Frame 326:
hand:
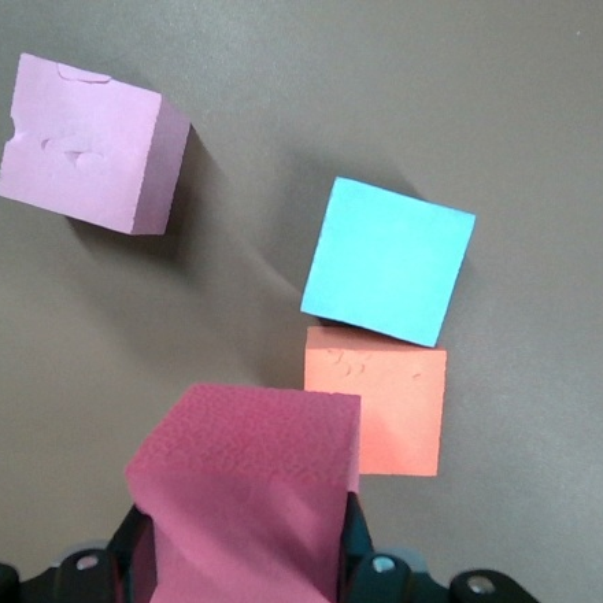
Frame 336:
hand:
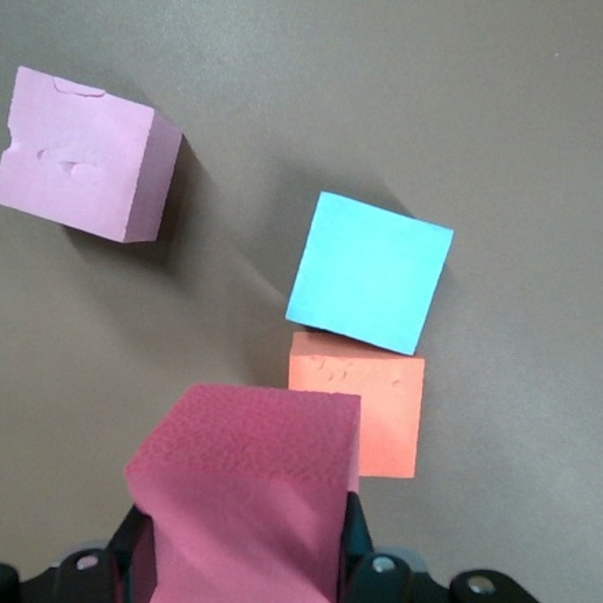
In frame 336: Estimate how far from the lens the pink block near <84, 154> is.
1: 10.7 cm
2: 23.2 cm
2
